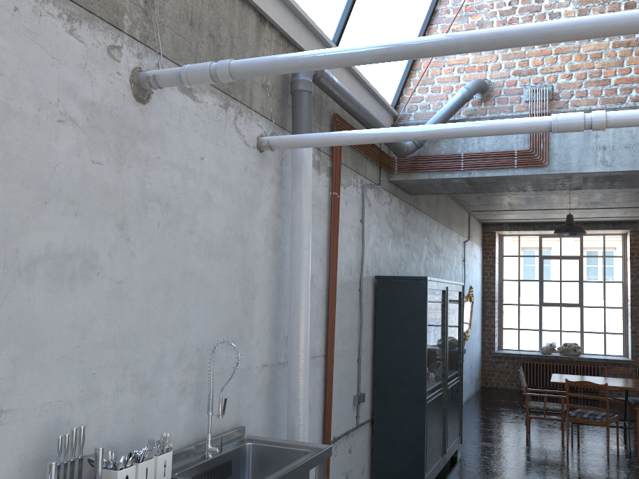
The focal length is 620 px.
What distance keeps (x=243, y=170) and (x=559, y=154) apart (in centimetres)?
394

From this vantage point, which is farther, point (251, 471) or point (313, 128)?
point (313, 128)

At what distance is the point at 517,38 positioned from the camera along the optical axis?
7.82 ft

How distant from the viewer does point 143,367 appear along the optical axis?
3.10 m

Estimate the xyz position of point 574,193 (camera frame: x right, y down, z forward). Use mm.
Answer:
(4316, -774, 10403)

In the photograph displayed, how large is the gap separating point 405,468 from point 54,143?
502 cm

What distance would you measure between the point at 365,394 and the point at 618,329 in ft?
33.7

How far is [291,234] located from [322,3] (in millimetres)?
2099

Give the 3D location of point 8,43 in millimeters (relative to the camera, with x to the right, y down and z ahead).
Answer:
(-1182, -743, 2381)

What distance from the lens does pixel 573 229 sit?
9520 mm

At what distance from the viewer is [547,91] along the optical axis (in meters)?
6.60

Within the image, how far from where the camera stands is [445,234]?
10523 mm

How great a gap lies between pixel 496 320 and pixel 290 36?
1162 centimetres

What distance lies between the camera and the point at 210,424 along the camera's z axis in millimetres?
3486

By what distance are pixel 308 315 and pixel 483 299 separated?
36.9 ft

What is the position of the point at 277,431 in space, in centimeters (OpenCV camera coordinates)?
(-30, 139, 449)

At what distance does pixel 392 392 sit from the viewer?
6421 millimetres

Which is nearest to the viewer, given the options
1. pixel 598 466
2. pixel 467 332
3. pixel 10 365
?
pixel 10 365

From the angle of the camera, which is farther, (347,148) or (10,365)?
(347,148)

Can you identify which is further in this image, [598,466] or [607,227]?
[607,227]

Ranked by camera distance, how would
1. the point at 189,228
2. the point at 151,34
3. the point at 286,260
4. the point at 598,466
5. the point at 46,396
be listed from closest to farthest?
1. the point at 46,396
2. the point at 151,34
3. the point at 189,228
4. the point at 286,260
5. the point at 598,466

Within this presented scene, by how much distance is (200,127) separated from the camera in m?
3.59

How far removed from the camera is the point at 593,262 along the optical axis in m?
14.6
